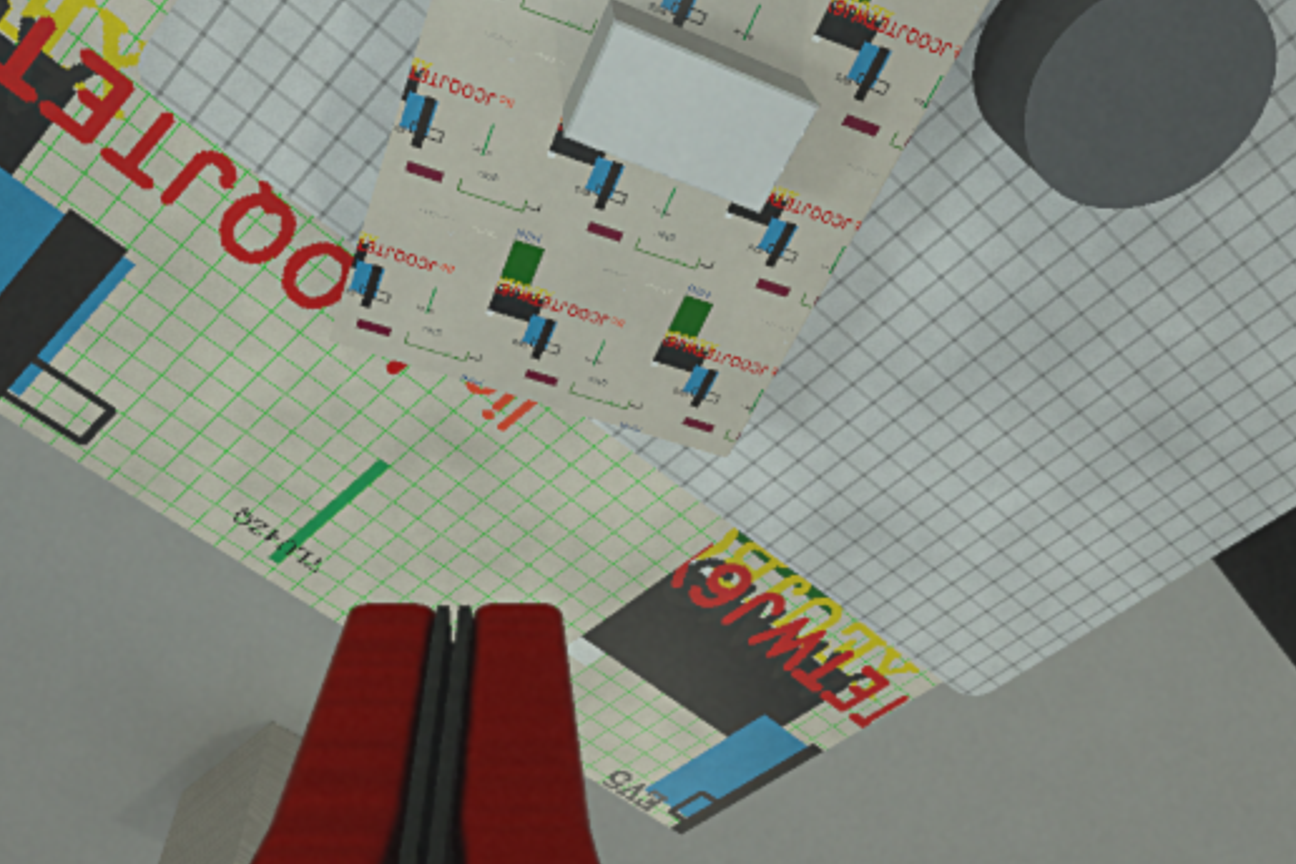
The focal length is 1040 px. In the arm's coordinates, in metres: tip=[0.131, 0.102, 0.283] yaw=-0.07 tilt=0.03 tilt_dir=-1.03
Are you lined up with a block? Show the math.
Block: pixel (686, 106)
Where the gripper would land: (515, 50)
Error right in the image ≈ 0.042 m
Error up in the image ≈ -0.007 m
Image right, in the arm's axes = (cos(yaw), sin(yaw)) = (cos(-0.07), sin(-0.07)) = (0.998, -0.070)
Image up, in the arm's axes = (-sin(yaw), cos(yaw)) = (0.070, 0.998)
Move = error right × image right + error up × image up = 0.042 × (0.998, -0.070) + (-0.007) × (0.070, 0.998) = (0.041, -0.010) m
Goal = tip + move = (0.131, 0.102) + (0.041, -0.010) = (0.172, 0.092) m
Length of the move = √(0.041² + (-0.010)²) = 0.042 m
Lined up (within 0.02 m)? 0.042 ≥ 0.02, so no
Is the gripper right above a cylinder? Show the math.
Cylinder: pixel (1123, 71)
Where the gripper would land: (515, 50)
Error right in the image ≈ 0.153 m
Error up in the image ≈ -0.003 m
Image right, in the arm's axes = (cos(yaw), sin(yaw)) = (cos(-0.07), sin(-0.07)) = (0.998, -0.070)
Image up, in the arm's axes = (-sin(yaw), cos(yaw)) = (0.070, 0.998)
Move = error right × image right + error up × image up = 0.153 × (0.998, -0.070) + (-0.003) × (0.070, 0.998) = (0.152, -0.014) m
Goal = tip + move = (0.131, 0.102) + (0.152, -0.014) = (0.283, 0.088) m
Length of the move = √(0.152² + (-0.014)²) = 0.153 m
Lined up (within 0.02 m)? 0.153 ≥ 0.02, so no
